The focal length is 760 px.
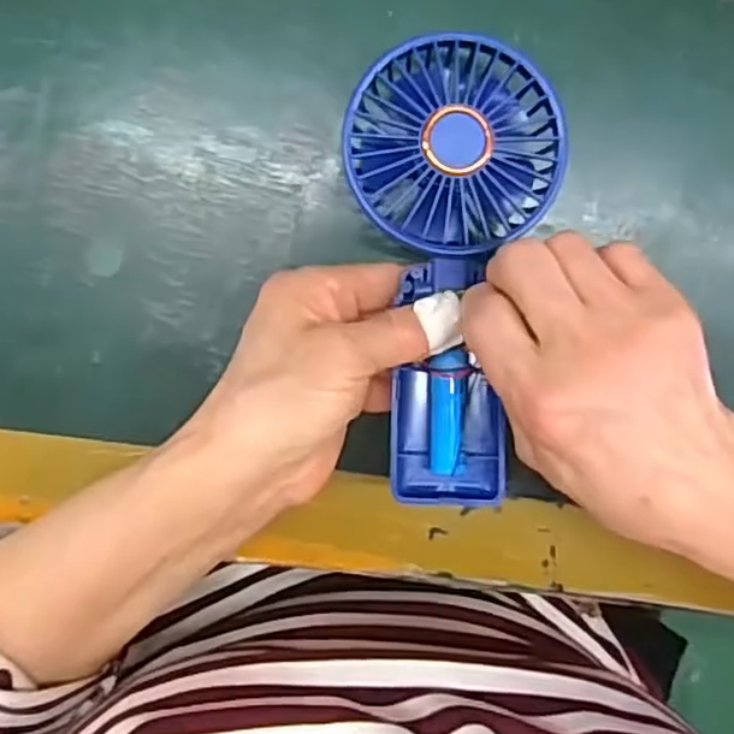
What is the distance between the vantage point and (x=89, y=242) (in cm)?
32.3

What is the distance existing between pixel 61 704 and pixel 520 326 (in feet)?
0.741

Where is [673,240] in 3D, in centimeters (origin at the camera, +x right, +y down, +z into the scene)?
(14.2, -6.0, 34.1)

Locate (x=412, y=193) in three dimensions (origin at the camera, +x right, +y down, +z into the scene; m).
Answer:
(0.018, -0.072, 0.301)

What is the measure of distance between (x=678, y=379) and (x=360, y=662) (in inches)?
5.97

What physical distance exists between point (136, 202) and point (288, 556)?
0.169 metres

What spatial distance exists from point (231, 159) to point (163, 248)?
4.9cm

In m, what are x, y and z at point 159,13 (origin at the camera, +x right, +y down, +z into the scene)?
(-0.089, -0.151, 0.307)

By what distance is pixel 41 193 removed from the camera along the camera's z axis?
0.317 meters

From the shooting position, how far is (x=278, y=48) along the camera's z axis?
12.46 inches

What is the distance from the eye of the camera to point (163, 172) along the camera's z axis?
1.057 ft

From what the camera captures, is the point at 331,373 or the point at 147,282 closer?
the point at 331,373

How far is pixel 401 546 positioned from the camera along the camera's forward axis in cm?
35.4

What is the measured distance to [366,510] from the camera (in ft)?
1.148

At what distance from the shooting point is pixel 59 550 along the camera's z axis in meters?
0.285

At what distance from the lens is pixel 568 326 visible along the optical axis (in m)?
0.245

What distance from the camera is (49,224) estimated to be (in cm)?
31.9

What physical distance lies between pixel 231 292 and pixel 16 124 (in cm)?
11.4

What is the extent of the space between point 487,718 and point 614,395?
117 mm
